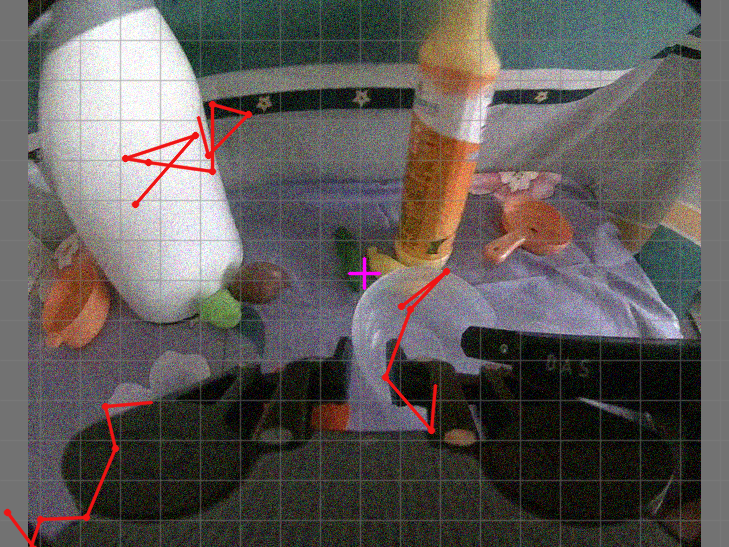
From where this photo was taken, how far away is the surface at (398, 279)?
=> 0.184m.
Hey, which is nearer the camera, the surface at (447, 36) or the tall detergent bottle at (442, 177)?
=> The surface at (447, 36).
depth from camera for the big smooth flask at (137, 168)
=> 0.156m.
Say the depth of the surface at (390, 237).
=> 0.316m.
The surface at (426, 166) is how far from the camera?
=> 0.215m.
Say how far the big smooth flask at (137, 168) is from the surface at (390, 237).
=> 0.239m.
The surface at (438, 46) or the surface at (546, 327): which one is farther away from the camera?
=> The surface at (546, 327).
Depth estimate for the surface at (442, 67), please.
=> 0.160m.
